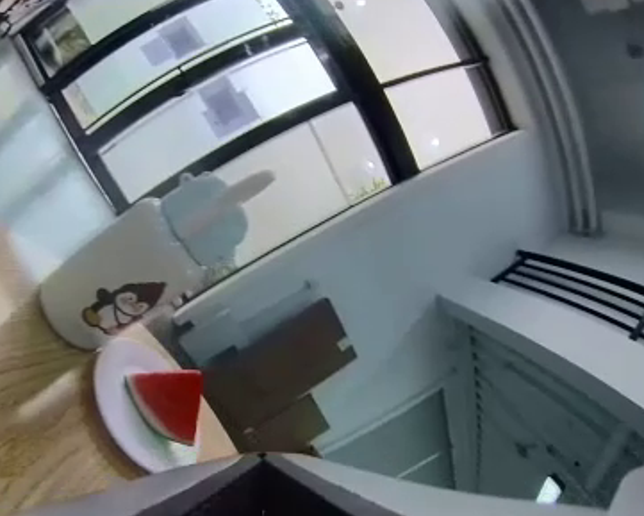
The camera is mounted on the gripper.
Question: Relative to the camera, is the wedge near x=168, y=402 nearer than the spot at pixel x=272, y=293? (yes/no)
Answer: Yes.

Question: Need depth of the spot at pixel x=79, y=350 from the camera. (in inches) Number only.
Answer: 5.9

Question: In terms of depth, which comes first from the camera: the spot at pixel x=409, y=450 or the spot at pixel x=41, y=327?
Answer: spot at pixel x=41, y=327

